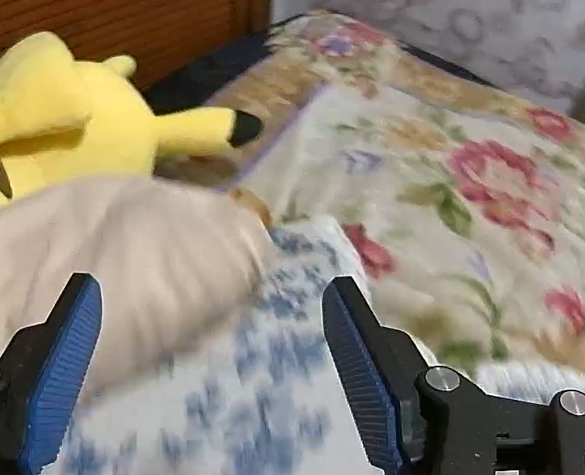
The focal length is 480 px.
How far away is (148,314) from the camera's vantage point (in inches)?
8.51

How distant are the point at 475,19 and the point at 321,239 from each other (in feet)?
4.70

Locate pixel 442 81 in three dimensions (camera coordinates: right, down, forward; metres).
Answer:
(0.387, -0.372, 1.114)

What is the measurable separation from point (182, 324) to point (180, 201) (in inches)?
2.80

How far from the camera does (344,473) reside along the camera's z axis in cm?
22.0

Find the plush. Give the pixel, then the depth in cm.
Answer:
(39, 142), 47.1 cm

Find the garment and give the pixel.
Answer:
(85,266)

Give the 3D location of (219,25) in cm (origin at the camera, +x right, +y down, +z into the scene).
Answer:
(-16.5, -50.1, 105.0)

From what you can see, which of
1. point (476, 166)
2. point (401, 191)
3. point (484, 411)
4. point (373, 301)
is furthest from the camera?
point (476, 166)

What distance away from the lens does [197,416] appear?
0.762ft

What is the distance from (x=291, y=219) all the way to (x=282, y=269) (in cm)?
12.4

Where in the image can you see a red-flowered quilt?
[494,205]

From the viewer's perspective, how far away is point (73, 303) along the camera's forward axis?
99mm

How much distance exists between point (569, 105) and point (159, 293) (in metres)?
1.87

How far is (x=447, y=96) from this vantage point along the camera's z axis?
1077mm

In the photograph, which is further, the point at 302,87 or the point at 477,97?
the point at 477,97

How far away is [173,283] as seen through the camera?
0.23 metres

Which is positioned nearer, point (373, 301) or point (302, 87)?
point (373, 301)

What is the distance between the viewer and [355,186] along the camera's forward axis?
802 mm

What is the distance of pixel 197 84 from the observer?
2.859ft
